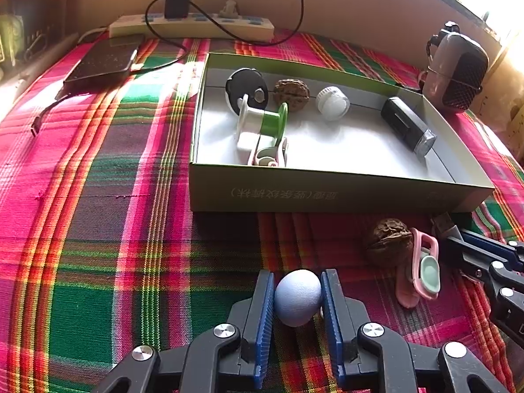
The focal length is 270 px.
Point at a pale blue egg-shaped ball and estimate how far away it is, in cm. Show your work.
Position in the image: (297, 296)
Opposite edges: (277, 318), (318, 277)
Apparent span = √((318 − 277)² + (318 − 277)²) = 58 px
True span ≈ 2.5 cm
Depth = focal length × true span ÷ apparent span = 270 × 2.5 ÷ 58 = 11.6 cm
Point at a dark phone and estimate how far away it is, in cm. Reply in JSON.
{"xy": [105, 64], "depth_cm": 20.3}
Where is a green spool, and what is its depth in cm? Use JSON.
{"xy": [267, 124], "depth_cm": 17.3}
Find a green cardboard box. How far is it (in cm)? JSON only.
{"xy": [341, 192], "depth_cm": 15.3}
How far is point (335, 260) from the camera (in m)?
0.149
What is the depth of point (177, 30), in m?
0.303
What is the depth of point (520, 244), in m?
0.141
